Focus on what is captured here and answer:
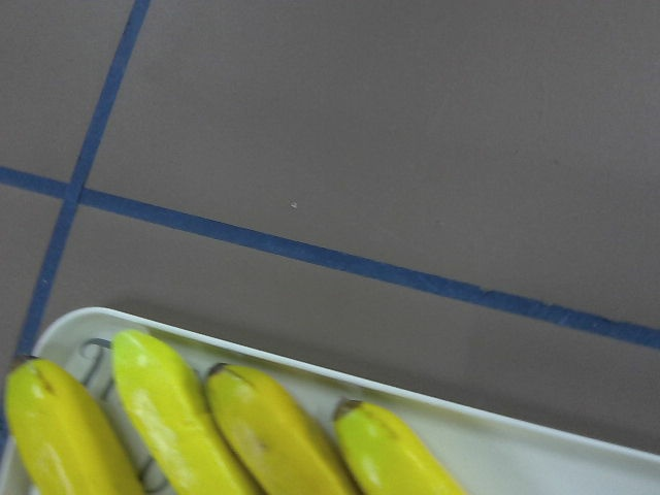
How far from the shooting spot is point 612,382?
0.777 ft

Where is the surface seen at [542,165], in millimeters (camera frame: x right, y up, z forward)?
(114, 45, 257)

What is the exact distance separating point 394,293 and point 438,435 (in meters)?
0.074

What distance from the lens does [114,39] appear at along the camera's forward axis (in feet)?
0.959

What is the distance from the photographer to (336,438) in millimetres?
243

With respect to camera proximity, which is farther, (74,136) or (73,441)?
(74,136)

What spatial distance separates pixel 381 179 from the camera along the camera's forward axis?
0.264 metres

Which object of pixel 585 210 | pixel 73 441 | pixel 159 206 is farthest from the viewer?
pixel 159 206

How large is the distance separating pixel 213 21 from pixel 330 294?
179 mm

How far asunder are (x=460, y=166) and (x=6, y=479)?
0.290 m

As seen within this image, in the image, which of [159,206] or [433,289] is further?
[159,206]

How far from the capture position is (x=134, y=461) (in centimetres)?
25.3

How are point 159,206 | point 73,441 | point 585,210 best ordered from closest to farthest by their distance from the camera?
point 73,441, point 585,210, point 159,206

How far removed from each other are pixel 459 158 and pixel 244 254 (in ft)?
0.422

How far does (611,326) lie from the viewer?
24.1 centimetres

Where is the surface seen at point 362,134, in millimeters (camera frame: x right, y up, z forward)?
(18, 65, 269)

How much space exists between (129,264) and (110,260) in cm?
1.1

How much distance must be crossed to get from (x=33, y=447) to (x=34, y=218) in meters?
0.129

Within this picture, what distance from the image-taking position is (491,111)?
0.868 feet

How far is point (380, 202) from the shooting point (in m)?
0.262

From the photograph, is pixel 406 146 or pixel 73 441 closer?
pixel 73 441

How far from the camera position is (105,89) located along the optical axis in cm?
28.7

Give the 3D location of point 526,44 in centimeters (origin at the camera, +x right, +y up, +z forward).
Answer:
(11.0, 11.5, 26.9)
